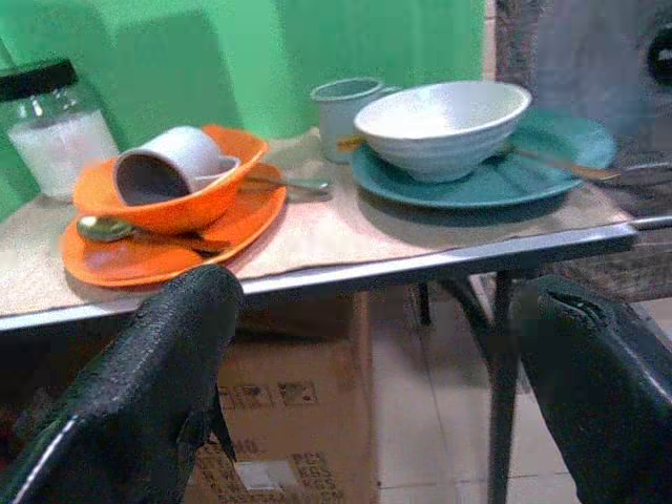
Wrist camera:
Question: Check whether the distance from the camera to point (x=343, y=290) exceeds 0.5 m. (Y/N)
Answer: N

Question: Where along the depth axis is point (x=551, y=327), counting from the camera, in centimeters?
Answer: Around 8.2 cm.

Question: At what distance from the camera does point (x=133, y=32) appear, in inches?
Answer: Looks like 20.7 in.

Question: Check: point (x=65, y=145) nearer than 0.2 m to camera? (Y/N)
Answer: N

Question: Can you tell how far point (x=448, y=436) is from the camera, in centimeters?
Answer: That's 89.5 cm.

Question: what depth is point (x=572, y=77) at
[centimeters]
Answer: Approximately 66.2 cm.

